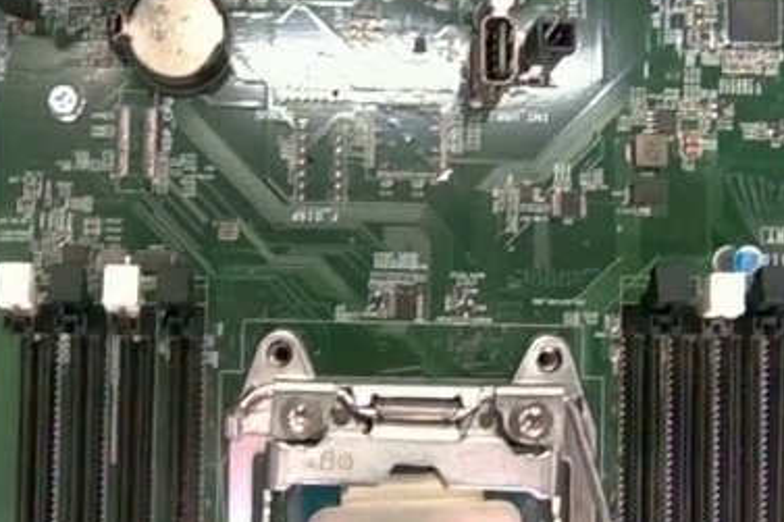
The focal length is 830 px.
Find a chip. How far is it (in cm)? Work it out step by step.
Pixel: (749, 9)
Endpoints: (726, 16), (780, 16)
Size in the image = 780 - 726 = 54 px
True size ≈ 1.2 cm
Depth = focal length · true size / size in the image = 830 · 1.2 / 54 = 18.4 cm
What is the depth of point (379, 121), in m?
0.17
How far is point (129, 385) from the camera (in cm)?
16.9
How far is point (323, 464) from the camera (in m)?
0.17
